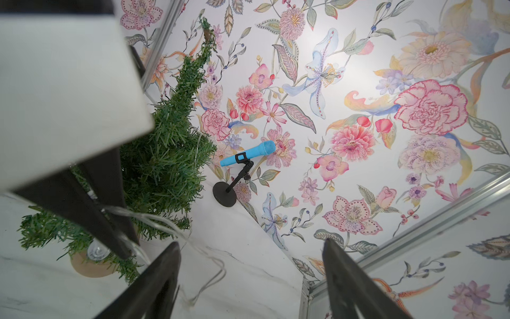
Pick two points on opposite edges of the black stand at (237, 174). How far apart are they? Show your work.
Actual size ≈ 20.2 cm
Edges: (218, 202), (249, 159)
Size in pixels = √((249 - 218)² + (202 - 159)²) = 53 px
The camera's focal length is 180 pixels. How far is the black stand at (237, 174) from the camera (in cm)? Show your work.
Depth = focal length × actual size / size in pixels = 180 × 20.2 / 53 = 68.6 cm
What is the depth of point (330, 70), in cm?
59.6
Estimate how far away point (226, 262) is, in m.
0.55
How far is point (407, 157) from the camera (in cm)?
55.1
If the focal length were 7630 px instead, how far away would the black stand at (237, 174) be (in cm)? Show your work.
Depth = focal length × actual size / size in pixels = 7630 × 20.2 / 53 = 2908.0 cm
